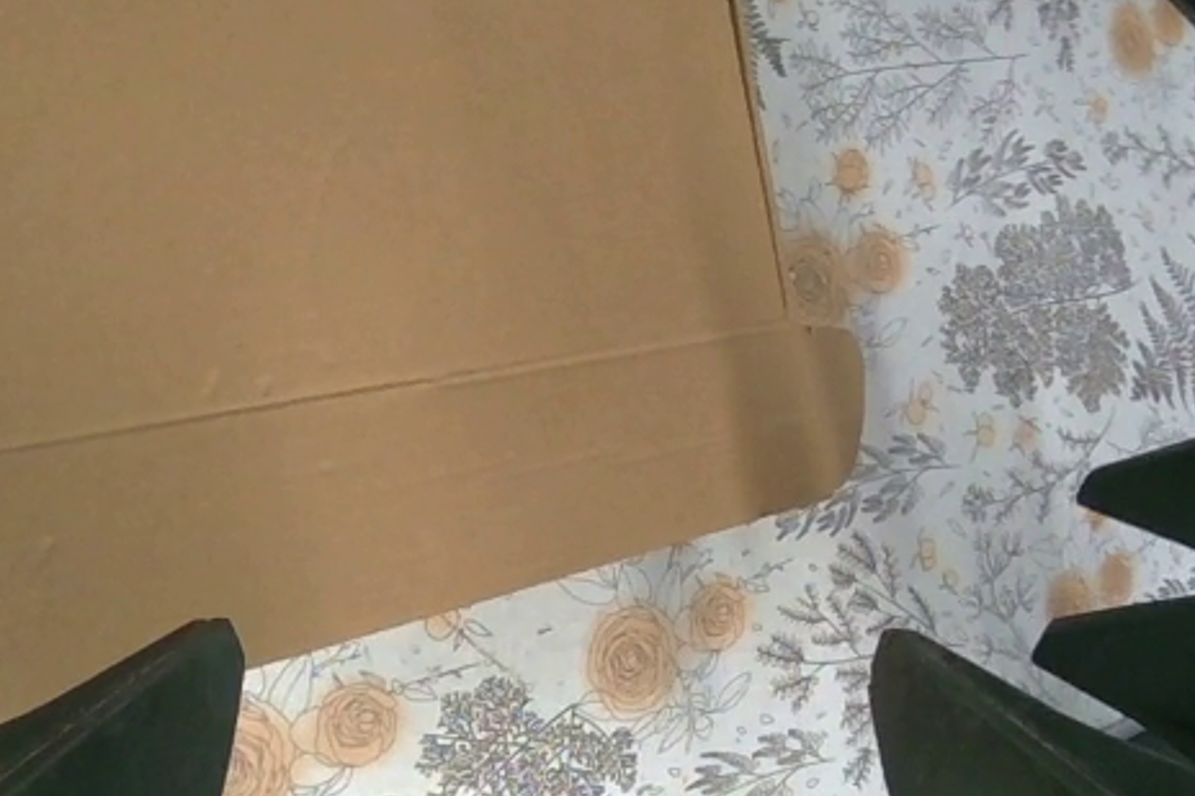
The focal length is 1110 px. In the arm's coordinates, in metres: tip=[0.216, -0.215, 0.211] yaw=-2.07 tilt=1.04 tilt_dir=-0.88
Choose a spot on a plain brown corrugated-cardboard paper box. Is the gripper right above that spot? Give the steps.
Plain brown corrugated-cardboard paper box: pixel (348, 356)
Spot straight below the gripper: (259, 611)
Gap right in the picture ~ 0.023 m
Gap up in the picture ~ 0.065 m
Picture right, in the arm's axes = (cos(yaw), sin(yaw)) = (cos(-2.07), sin(-2.07)) = (-0.479, -0.878)
Picture up, in the arm's axes = (-sin(yaw), cos(yaw)) = (0.878, -0.479)
Move = gap right * picture right + gap up * picture up = 0.023 * (-0.479, -0.878) + 0.065 * (0.878, -0.479) = (0.046, -0.051) m
Goal = tip + move = (0.216, -0.215) + (0.046, -0.051) = (0.262, -0.266) m
Length of the move = sqrt(0.046**2 + (-0.051)**2) = 0.069 m
Lined up (within 0.02 m)? 0.069 >= 0.02, so no
